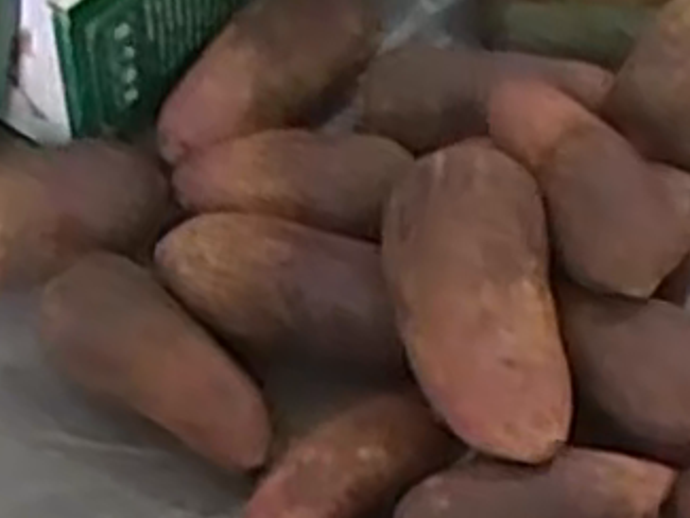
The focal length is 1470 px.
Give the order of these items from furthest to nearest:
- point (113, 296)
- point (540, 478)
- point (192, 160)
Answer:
point (192, 160), point (113, 296), point (540, 478)

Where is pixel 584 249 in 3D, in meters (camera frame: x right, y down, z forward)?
(0.128, -0.005, 0.778)

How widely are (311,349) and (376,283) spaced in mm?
54

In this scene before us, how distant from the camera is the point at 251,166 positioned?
33.67 inches

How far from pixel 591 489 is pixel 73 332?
11.06 inches

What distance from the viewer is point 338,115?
0.99m

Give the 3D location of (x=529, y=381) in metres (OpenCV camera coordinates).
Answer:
(0.090, 0.060, 0.714)

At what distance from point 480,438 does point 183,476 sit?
0.570 ft

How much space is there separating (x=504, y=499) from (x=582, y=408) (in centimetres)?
7.3

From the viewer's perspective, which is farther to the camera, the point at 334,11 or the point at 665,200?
the point at 334,11

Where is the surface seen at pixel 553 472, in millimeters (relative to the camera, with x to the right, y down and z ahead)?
(103, 106, 724)

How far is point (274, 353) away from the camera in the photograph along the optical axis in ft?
2.65

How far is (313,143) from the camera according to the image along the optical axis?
33.41 inches

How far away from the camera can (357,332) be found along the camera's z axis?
0.79 meters

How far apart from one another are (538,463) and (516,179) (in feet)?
0.48

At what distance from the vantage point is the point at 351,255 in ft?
2.62

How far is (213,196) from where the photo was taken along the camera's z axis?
0.87 m

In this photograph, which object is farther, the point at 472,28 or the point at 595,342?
the point at 472,28

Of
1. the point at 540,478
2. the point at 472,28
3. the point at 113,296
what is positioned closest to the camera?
the point at 540,478

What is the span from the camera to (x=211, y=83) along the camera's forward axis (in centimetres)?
91.9

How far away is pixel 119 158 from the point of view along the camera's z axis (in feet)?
2.79

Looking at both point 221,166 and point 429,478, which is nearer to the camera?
point 429,478

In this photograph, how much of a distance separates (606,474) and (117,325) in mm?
262
